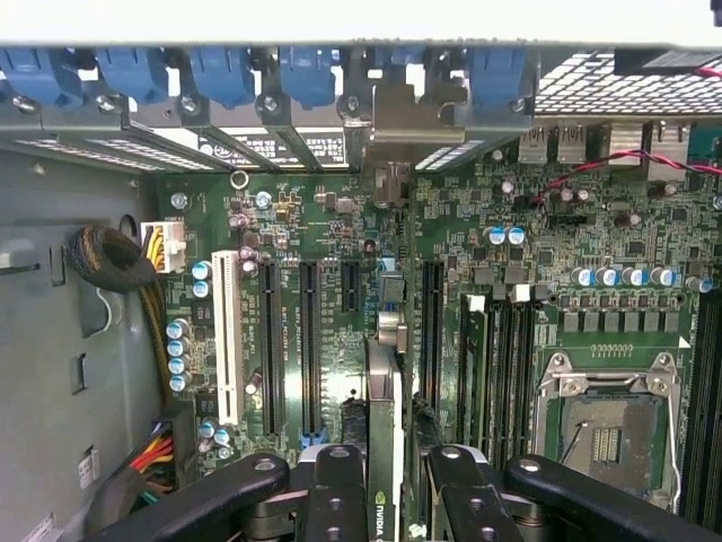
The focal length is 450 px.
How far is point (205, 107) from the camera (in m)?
0.111
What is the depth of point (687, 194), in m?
0.221
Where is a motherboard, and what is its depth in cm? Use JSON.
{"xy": [539, 321], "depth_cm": 22.8}
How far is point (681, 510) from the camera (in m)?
0.241
